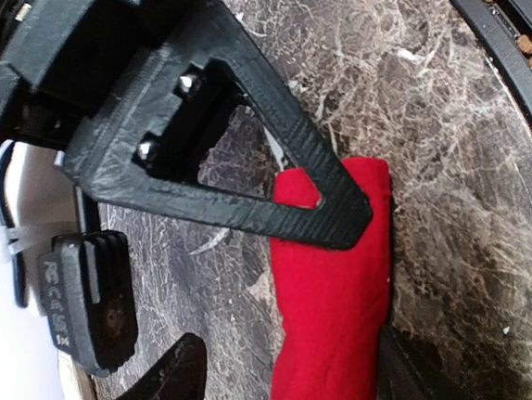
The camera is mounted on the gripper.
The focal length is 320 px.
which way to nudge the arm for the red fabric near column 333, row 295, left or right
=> Right.
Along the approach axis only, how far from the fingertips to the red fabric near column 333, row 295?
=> 0.6 centimeters.
